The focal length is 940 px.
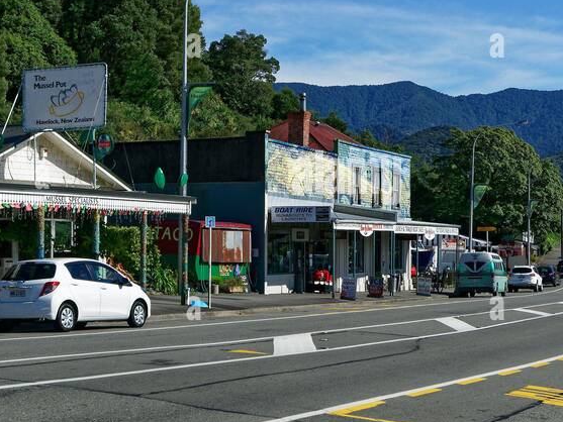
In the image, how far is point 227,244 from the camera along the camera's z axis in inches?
1411

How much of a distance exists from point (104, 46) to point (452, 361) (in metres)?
49.8

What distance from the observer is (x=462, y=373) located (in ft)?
49.5

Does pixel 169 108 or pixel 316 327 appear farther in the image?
pixel 169 108

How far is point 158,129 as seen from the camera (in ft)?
180

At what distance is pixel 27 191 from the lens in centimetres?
2406

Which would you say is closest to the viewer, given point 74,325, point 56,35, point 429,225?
point 74,325

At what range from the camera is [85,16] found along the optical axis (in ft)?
204

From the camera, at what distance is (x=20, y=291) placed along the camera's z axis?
19854mm

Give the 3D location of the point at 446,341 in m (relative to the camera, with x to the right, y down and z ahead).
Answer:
(3.56, 2.83, 20.04)

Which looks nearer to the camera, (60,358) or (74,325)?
(60,358)

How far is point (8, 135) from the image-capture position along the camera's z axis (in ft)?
101

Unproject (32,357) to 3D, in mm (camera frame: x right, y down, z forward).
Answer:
(-3916, 2330, 15112)

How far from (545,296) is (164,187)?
19.2 m

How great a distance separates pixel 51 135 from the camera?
102 ft

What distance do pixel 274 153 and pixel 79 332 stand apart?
66.8 feet

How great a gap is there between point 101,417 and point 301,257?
31.1 m

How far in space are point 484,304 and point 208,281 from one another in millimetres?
10814

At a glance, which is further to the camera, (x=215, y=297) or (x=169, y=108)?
(x=169, y=108)

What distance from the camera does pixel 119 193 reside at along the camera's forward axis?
27.4m

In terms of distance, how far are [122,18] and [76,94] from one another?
33066mm

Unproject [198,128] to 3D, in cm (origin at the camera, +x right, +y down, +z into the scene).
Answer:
(-552, -552, 6370)

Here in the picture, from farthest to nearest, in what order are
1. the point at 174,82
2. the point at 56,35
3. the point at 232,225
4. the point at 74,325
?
the point at 174,82, the point at 56,35, the point at 232,225, the point at 74,325
